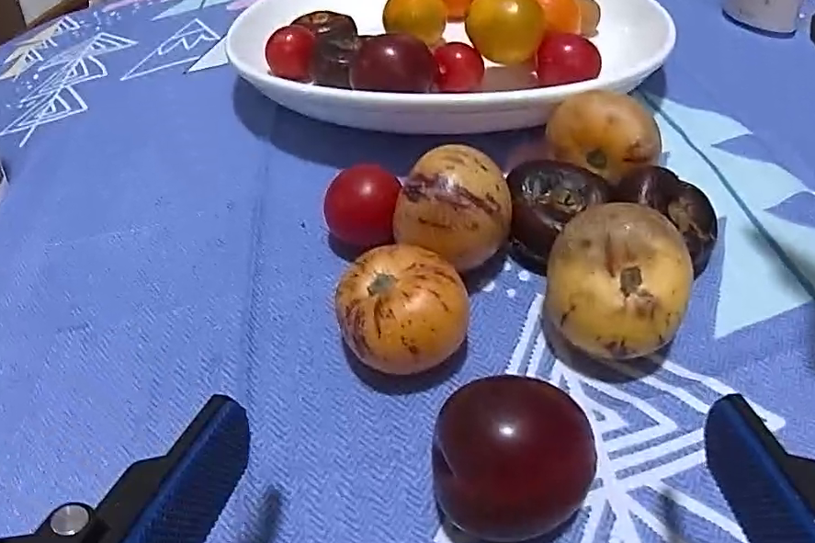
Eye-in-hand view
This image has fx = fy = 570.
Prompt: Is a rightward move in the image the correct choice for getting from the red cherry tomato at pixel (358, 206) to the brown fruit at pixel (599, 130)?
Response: yes

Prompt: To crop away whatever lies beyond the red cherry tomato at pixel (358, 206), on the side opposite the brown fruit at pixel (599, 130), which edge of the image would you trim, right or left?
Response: left

